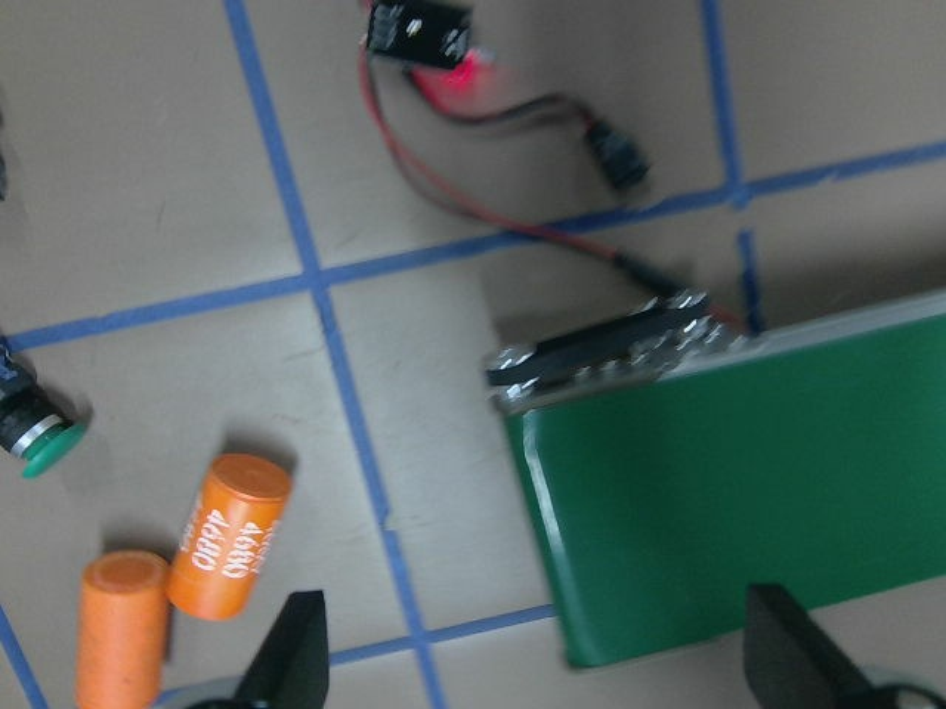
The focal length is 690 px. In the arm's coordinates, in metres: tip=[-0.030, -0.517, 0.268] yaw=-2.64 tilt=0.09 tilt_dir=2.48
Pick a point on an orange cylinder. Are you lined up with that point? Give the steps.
Orange cylinder: pixel (244, 494)
Where the gripper would land: (492, 405)
Offset right in the picture ≈ -0.130 m
Offset up in the picture ≈ -0.051 m
Picture right, in the arm's axes = (cos(yaw), sin(yaw)) = (cos(-2.64), sin(-2.64)) = (-0.877, -0.481)
Picture up, in the arm's axes = (-sin(yaw), cos(yaw)) = (0.481, -0.877)
Move = offset right · picture right + offset up · picture up = -0.130 · (-0.877, -0.481) + (-0.051) · (0.481, -0.877) = (0.089, 0.107) m
Goal = tip + move = (-0.030, -0.517) + (0.089, 0.107) = (0.059, -0.410) m
Length of the move = √(0.089² + 0.107²) = 0.139 m
Lined up (within 0.02 m)? 0.139 ≥ 0.02, so no
